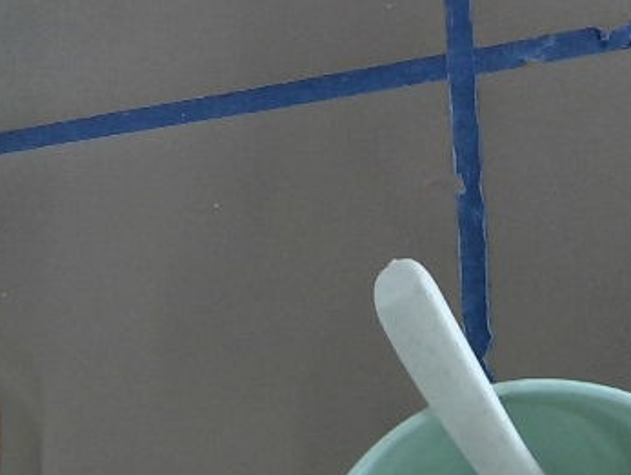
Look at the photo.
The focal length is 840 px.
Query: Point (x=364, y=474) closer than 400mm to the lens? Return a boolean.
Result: true
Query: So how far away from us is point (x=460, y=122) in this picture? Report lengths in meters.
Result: Depth: 0.290m.
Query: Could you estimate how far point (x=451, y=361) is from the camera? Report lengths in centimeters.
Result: 22.0cm.
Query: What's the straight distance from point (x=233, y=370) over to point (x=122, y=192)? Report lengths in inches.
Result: About 3.5in apart.
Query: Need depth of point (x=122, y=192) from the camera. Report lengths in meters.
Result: Close to 0.345m.
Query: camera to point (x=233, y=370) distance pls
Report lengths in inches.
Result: Close to 12.2in.
